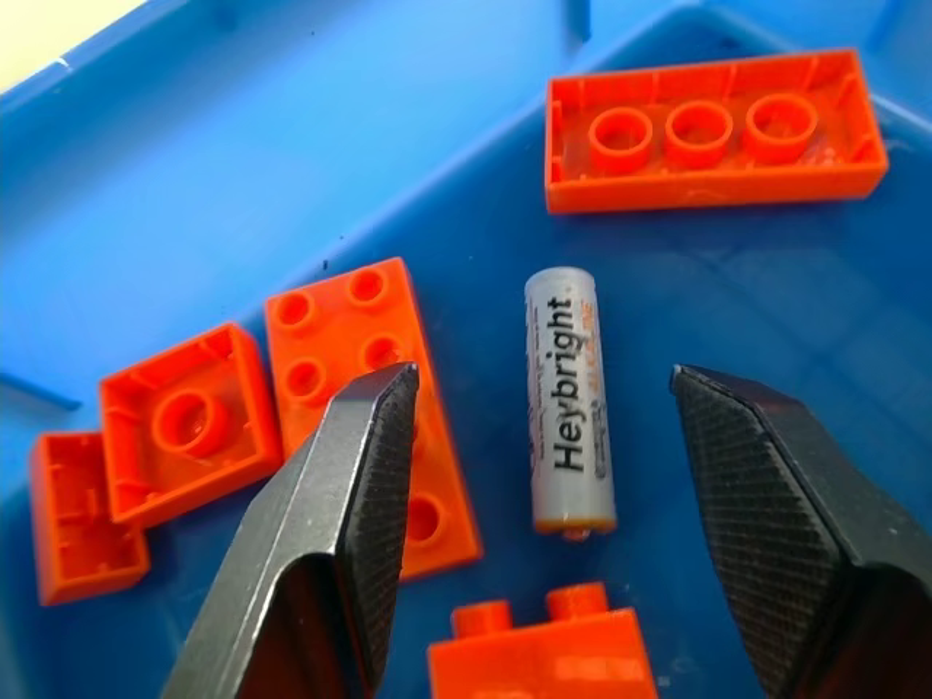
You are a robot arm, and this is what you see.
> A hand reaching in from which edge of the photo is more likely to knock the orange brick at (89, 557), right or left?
left
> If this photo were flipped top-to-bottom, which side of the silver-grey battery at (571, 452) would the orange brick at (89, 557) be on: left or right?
left
